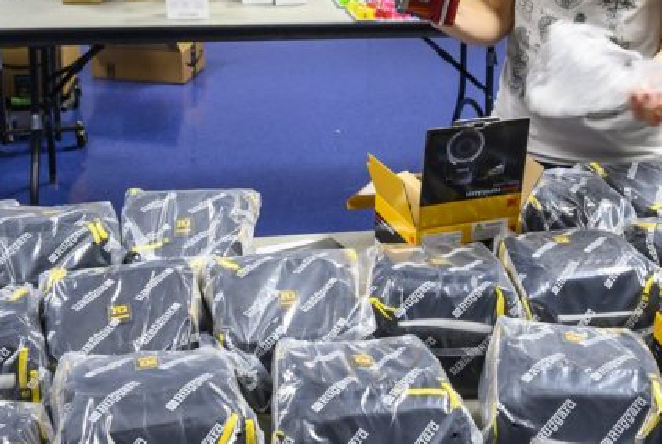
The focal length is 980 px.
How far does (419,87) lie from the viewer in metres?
5.31

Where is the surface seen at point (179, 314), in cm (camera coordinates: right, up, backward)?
(-19, -12, -131)

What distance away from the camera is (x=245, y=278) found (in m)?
1.36

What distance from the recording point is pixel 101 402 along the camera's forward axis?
1.08m

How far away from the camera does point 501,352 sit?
1.17m

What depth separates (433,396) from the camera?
3.60ft

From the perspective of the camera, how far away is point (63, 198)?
12.7 feet

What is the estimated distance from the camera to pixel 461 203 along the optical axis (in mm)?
1487

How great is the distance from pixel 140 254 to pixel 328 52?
15.1 ft

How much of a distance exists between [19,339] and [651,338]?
821 millimetres

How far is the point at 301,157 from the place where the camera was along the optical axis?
4334 mm

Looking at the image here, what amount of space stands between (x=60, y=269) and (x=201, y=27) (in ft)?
6.92

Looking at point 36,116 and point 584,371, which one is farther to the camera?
point 36,116

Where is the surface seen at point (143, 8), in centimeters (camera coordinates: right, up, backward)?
(-69, 80, -363)

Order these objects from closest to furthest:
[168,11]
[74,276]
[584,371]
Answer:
[584,371]
[74,276]
[168,11]

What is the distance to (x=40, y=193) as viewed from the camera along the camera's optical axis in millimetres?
3872

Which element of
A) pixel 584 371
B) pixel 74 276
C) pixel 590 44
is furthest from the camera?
pixel 590 44

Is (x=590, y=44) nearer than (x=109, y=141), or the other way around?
(x=590, y=44)

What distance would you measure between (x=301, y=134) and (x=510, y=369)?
3538 mm

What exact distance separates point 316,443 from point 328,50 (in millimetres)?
5135

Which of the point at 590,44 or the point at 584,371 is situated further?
the point at 590,44

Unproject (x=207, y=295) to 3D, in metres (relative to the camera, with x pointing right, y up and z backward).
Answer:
(-0.16, -0.10, -1.36)

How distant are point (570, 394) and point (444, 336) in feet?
0.78
